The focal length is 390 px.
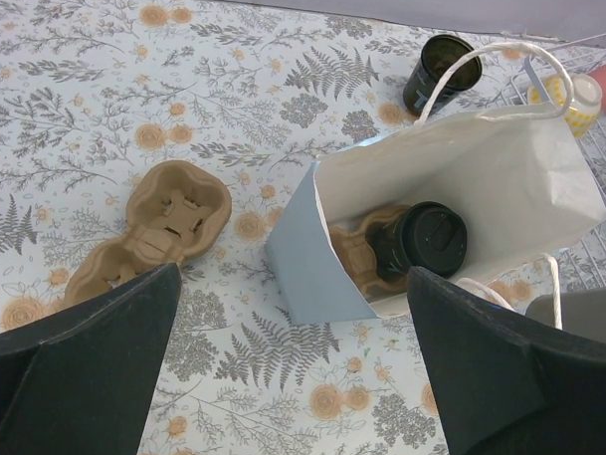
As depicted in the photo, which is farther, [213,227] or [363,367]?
[363,367]

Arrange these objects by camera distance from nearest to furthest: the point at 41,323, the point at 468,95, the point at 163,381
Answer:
the point at 41,323
the point at 163,381
the point at 468,95

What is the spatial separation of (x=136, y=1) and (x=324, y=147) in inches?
14.20

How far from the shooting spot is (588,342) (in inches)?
3.10

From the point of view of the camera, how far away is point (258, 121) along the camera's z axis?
56.2 centimetres

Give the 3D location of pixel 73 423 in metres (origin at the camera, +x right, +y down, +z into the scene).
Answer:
(-0.048, 0.041, 0.080)

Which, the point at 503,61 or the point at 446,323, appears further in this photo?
the point at 503,61

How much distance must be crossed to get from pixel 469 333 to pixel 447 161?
0.332 meters

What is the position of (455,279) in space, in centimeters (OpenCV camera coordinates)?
(16.5, 5.6, 42.4)

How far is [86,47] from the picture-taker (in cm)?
54.0

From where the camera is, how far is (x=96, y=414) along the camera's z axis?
0.291 ft

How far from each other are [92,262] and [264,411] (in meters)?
0.258

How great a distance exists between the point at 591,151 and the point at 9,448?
84.2 cm

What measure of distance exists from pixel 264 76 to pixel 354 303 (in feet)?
1.429

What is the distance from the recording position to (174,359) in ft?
1.481

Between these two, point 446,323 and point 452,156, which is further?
point 452,156

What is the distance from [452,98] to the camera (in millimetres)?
561

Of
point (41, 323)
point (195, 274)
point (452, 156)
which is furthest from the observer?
point (195, 274)

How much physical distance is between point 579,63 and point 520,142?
0.565 meters

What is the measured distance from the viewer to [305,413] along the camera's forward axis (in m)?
0.465

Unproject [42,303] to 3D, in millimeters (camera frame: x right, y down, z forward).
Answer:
(-301, 87, 439)

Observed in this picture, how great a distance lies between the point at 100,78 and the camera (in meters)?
0.531

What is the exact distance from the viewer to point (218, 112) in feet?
1.817
